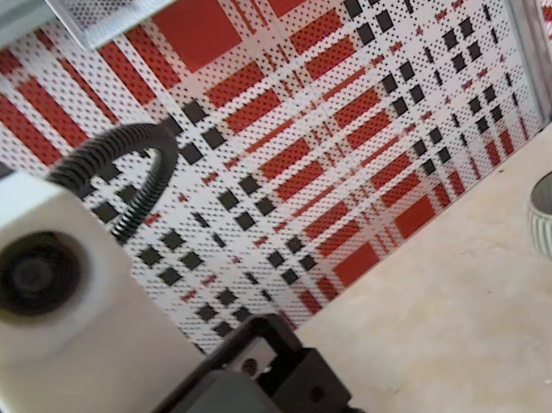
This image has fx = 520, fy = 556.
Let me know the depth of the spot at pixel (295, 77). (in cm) It's 70 centimetres away.
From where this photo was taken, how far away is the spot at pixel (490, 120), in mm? Looks like 783 millimetres.
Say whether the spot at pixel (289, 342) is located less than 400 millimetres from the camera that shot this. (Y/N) Y
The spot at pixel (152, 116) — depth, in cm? I'd say 67 centimetres.
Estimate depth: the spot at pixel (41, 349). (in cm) I'd estimate 15 centimetres.
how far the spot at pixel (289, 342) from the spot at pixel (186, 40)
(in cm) I'd say 51 centimetres.
